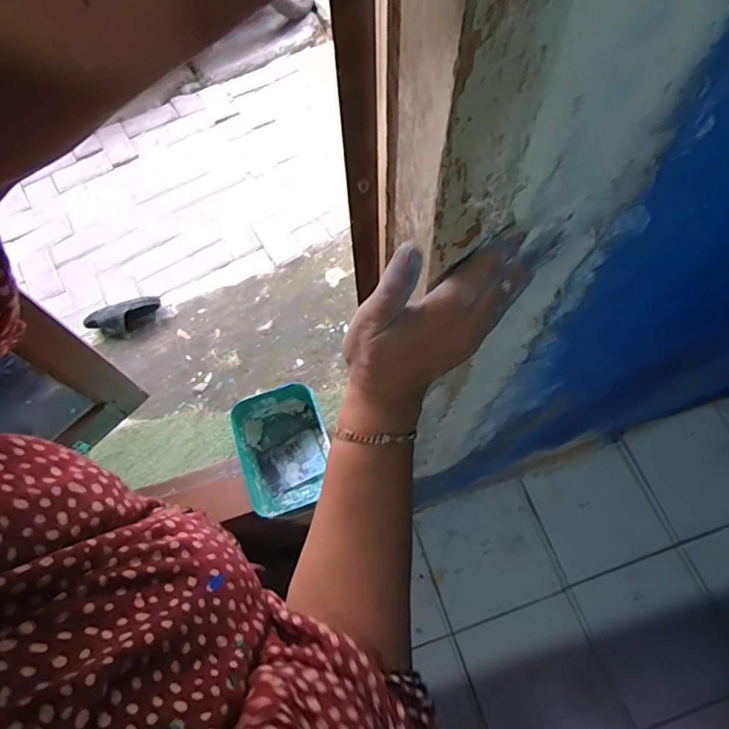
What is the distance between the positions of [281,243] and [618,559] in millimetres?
1379

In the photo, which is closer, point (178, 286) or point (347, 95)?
point (347, 95)

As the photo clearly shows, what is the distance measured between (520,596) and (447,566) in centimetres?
18.7

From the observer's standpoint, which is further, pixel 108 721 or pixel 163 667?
pixel 163 667

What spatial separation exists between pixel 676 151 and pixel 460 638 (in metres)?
1.160

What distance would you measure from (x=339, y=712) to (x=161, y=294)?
1.547 m

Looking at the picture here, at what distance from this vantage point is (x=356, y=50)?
292 mm

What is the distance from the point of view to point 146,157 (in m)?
1.894

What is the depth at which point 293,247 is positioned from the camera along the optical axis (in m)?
1.646

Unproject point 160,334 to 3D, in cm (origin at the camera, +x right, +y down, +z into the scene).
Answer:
(-65.8, -9.8, 154.6)

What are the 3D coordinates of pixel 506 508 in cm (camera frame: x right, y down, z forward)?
(37.1, 37.7, 125.0)

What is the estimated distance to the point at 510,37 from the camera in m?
0.181

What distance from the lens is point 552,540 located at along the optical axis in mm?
1213

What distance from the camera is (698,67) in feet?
0.718

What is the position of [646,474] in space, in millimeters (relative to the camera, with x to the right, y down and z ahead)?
(754, 295, 1281)

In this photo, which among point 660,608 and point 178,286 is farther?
point 178,286

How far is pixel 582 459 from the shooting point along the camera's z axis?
129.6 cm

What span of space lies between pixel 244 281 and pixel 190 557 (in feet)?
4.569

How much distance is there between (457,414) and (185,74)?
7.281 ft

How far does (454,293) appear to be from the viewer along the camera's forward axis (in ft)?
0.956

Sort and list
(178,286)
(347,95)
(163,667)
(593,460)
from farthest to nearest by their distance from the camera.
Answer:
(178,286)
(593,460)
(347,95)
(163,667)

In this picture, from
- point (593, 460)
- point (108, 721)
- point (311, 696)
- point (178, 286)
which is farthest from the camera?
point (178, 286)

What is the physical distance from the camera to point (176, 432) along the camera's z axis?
53.93 inches
